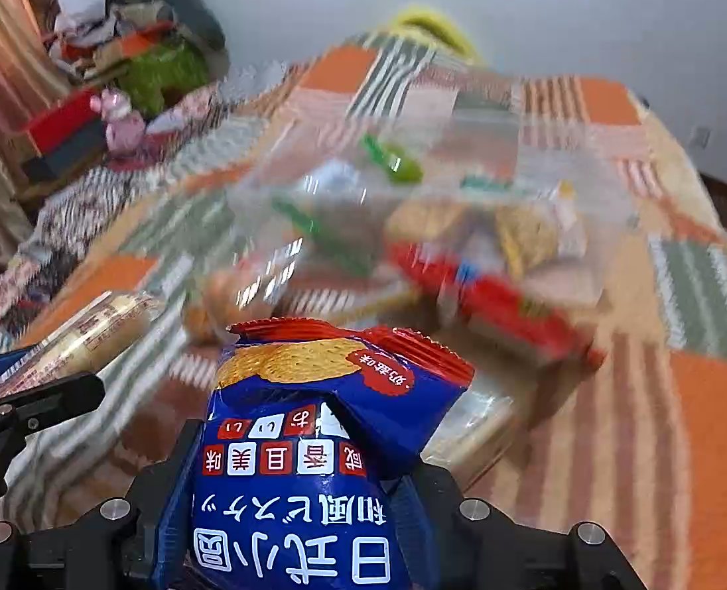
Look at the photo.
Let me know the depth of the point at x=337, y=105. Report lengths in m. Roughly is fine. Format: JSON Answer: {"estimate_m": 0.67}
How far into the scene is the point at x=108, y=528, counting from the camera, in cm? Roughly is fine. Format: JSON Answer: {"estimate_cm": 6}
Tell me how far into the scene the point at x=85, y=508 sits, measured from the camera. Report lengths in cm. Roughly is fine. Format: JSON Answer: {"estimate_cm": 17}
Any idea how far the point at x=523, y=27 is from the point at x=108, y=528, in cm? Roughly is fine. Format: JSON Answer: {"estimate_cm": 173}
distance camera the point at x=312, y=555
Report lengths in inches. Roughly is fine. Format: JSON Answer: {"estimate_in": 3}
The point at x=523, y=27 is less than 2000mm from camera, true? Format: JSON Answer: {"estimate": true}
